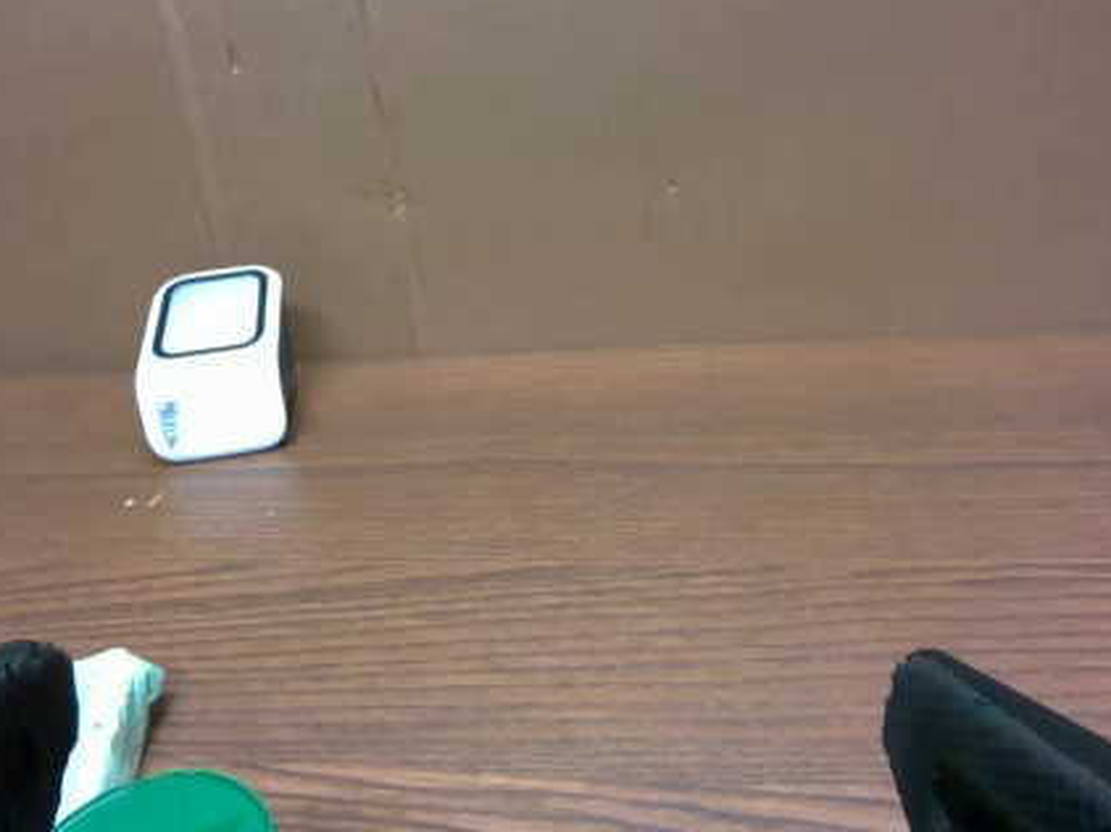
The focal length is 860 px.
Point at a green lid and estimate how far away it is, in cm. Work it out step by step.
Pixel: (188, 812)
Endpoints: (75, 812), (267, 812)
Size in pixels = 267 - 75 = 192 px
Physical size ≈ 4.9 cm
Distance = focal length × physical size / size in pixels = 860 × 4.9 / 192 = 21.9 cm
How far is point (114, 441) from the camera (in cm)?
58.6
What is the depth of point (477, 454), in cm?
51.3
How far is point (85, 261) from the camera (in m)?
0.681
